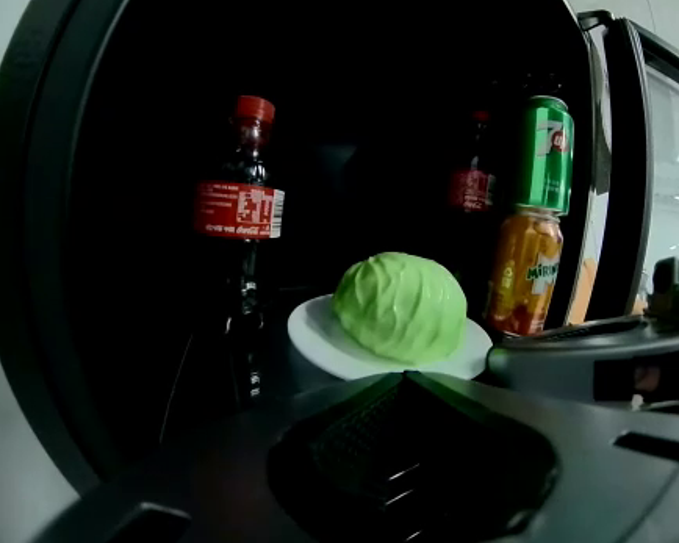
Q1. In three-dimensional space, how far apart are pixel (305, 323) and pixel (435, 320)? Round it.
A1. Around 8cm.

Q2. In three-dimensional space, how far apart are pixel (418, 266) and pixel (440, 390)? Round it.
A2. Around 8cm.

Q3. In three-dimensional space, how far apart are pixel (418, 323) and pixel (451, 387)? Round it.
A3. Around 5cm.

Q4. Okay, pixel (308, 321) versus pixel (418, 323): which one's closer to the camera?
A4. Pixel (418, 323).

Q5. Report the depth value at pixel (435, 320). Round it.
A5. Around 12cm.

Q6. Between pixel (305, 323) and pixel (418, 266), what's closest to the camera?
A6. Pixel (418, 266).

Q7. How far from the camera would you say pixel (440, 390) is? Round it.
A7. Around 8cm.

